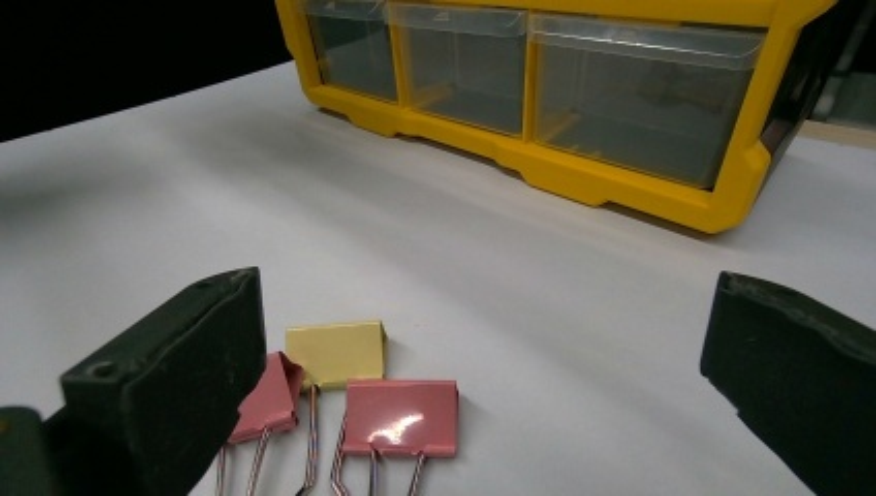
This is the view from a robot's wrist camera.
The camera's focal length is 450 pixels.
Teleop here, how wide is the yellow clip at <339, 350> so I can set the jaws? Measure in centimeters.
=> 2.6 cm
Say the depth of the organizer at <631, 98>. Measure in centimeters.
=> 24.6 cm
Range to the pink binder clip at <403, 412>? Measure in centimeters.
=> 16.6 cm
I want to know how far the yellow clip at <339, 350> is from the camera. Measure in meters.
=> 0.189 m
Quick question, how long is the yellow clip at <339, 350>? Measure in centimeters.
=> 3.8 cm
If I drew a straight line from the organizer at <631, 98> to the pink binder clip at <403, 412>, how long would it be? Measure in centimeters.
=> 20.2 cm
